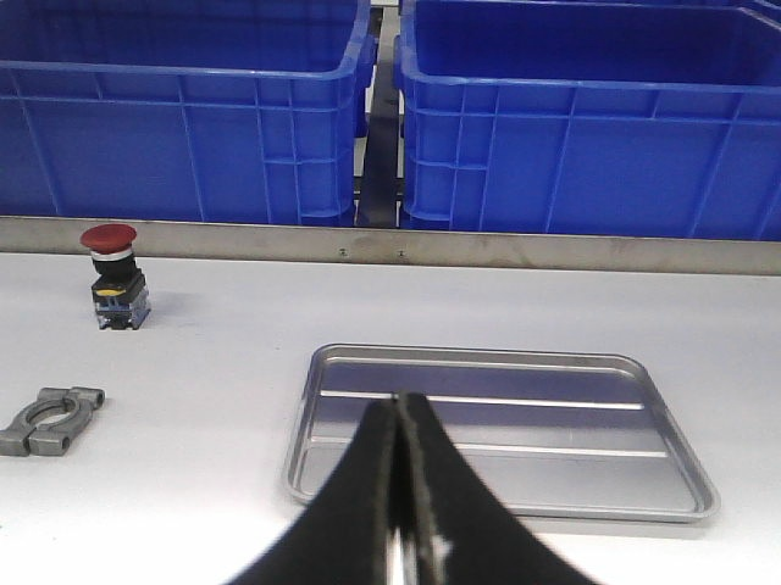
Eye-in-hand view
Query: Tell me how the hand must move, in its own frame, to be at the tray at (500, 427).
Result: 6.7 centimetres to the right / 14.9 centimetres down / 22.5 centimetres forward
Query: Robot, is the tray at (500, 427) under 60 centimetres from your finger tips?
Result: Yes
